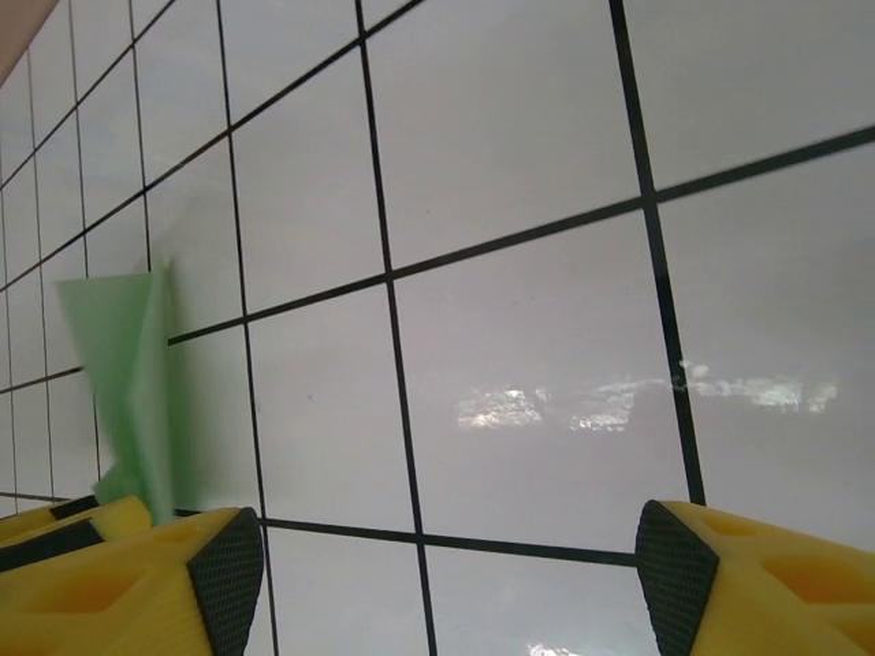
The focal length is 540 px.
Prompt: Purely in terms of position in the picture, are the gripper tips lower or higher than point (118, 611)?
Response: higher

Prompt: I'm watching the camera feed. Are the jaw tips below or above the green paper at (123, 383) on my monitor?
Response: below

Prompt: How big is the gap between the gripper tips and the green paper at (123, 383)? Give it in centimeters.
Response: approximately 29.0 centimeters

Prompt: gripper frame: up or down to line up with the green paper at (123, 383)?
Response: down

